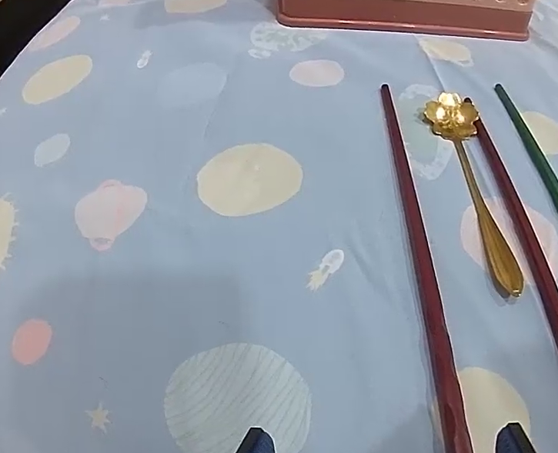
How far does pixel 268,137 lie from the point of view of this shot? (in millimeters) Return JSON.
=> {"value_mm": 227}
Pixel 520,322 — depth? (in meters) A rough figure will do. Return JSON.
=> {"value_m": 0.16}
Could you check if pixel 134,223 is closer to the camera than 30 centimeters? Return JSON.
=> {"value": true}
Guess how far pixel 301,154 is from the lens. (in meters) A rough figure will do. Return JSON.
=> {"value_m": 0.22}
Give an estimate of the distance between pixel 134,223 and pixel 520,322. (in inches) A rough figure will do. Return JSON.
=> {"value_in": 6}
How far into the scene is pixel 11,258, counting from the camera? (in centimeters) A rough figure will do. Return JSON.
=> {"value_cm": 19}
